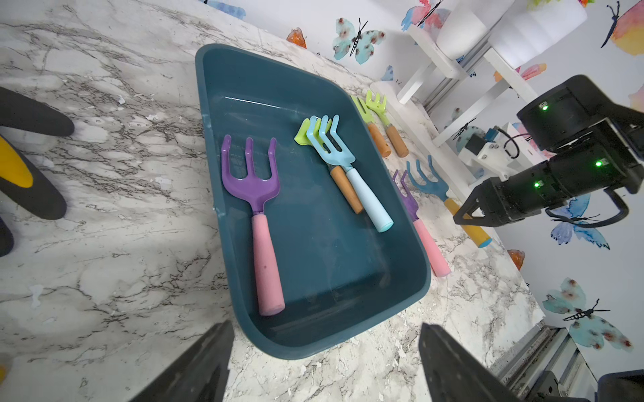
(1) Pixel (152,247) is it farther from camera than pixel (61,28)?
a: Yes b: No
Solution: b
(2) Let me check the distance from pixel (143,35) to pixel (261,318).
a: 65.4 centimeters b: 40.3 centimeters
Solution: b
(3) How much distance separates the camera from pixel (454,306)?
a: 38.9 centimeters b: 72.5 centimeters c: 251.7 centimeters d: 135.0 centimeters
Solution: a
